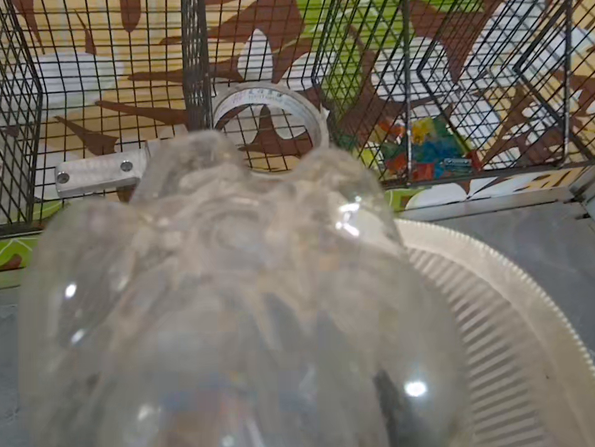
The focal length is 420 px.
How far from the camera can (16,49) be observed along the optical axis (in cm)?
27.0

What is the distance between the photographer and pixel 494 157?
64.0cm

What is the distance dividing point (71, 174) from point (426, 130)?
0.896ft

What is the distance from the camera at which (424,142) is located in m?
0.35

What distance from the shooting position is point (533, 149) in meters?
0.66

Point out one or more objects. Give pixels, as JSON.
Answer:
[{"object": "black wire rack", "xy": [93, 50]}, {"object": "clear bottle", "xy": [223, 343]}]

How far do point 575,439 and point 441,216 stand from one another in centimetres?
45.6

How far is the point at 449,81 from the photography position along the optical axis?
0.48m

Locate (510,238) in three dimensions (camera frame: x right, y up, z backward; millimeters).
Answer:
(311, -14, -697)

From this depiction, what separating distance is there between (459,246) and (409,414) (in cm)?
22.4

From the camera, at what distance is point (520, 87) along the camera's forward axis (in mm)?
528

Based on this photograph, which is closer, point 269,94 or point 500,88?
point 269,94

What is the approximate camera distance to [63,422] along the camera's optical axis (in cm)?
6.0

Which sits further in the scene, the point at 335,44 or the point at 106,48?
the point at 335,44

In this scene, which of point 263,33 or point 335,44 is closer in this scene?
point 263,33

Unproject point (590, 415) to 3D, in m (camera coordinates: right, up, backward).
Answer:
(0.144, -0.087, -0.251)

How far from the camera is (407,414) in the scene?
69mm

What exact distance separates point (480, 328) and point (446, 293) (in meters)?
0.03
